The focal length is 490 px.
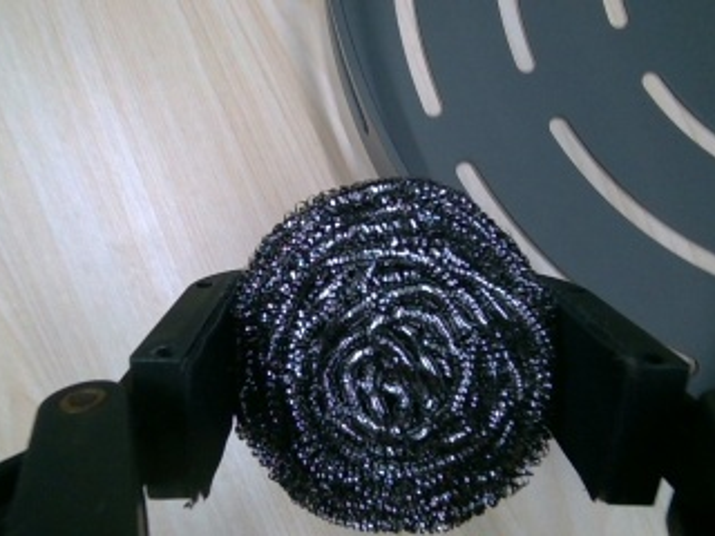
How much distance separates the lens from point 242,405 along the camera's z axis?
2.91 inches

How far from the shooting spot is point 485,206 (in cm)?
18.9

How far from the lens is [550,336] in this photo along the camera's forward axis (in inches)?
2.87

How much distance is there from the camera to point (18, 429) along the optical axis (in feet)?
0.60

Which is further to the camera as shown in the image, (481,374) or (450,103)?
(450,103)

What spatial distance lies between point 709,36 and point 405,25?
11.8 cm

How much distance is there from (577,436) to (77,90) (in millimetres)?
208

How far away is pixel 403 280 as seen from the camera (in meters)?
0.07

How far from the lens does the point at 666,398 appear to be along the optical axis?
63 millimetres

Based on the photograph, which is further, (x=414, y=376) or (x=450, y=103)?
(x=450, y=103)

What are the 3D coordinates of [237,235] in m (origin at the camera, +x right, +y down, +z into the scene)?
(-0.047, -0.013, 0.187)

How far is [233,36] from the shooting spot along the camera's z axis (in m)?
0.19

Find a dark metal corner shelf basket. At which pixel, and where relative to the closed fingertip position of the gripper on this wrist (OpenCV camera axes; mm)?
(631, 135), offset (102, -58, 79)

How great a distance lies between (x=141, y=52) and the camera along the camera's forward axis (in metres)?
0.19

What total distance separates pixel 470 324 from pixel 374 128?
0.14 meters

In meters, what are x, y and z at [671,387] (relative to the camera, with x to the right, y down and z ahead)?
(0.040, 0.015, 0.063)

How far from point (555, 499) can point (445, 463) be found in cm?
14.8
